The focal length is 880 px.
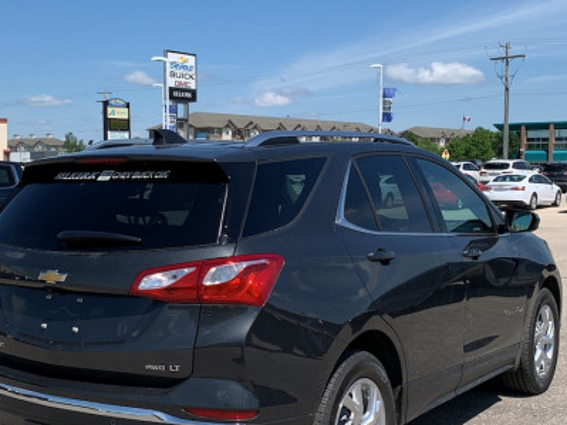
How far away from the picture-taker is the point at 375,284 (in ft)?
13.8

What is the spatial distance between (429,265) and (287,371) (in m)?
1.40

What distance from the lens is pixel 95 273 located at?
12.0 feet

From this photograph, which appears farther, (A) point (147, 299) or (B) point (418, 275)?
(B) point (418, 275)

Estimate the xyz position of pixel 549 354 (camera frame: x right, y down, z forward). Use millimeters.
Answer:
(1921, 1038, 6584)

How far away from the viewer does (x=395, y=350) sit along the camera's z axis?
4335mm

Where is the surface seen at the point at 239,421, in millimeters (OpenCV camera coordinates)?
(-175, 832, 3481)

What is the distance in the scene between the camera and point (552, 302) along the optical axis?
21.6ft

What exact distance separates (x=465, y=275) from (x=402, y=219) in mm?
619

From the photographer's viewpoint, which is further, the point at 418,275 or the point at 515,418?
the point at 515,418

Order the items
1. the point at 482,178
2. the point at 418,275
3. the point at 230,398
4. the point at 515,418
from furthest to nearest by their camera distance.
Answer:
the point at 482,178 > the point at 515,418 > the point at 418,275 > the point at 230,398

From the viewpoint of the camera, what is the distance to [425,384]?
4.66 m

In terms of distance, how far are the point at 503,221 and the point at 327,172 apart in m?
2.09

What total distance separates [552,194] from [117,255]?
120 ft

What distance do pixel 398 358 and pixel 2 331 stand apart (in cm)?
192

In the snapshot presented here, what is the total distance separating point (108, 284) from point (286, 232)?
0.79m

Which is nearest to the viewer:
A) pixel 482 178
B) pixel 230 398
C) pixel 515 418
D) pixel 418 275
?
pixel 230 398

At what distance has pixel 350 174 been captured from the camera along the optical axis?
14.7 ft

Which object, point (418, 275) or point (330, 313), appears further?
point (418, 275)

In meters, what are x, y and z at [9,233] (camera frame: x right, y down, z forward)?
(-1.33, 0.10, 4.19)

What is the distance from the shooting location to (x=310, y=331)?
372 centimetres

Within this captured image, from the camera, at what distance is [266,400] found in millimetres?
3546

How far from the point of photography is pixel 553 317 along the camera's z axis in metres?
6.65
